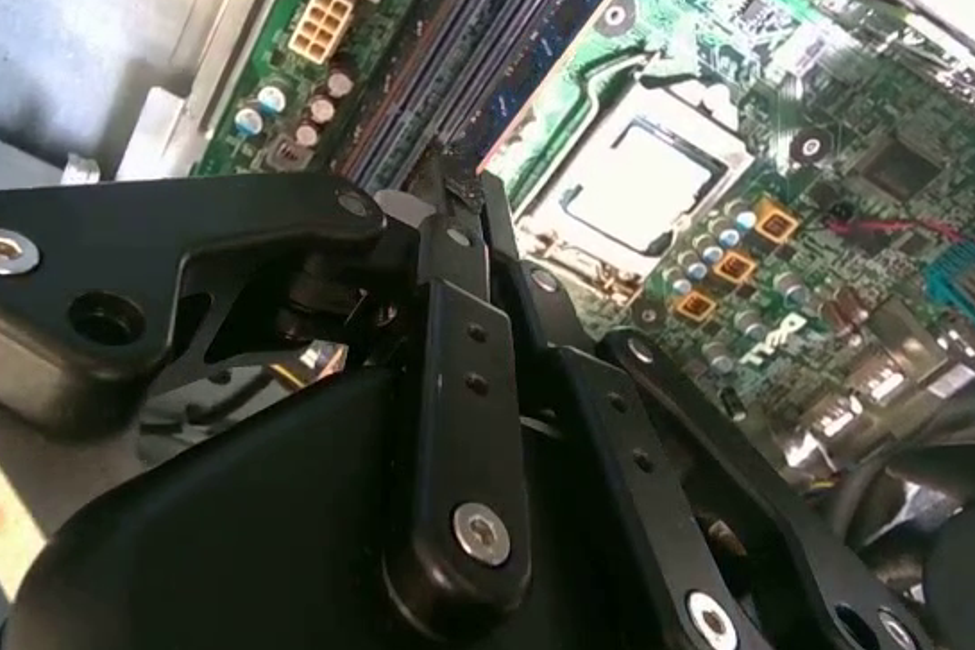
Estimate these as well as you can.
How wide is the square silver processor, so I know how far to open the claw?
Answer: 5.5 cm
